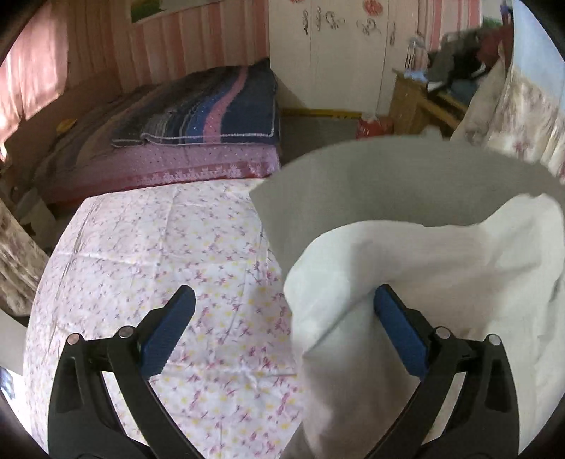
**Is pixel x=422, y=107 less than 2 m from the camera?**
Yes.

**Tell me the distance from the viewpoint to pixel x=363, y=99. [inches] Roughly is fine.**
80 in.

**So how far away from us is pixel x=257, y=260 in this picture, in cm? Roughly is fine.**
17 cm.

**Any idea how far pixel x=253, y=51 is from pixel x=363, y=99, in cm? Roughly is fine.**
146 cm.

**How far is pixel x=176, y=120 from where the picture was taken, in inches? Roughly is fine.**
36 in.

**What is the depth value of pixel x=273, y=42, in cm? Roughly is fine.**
157 cm.

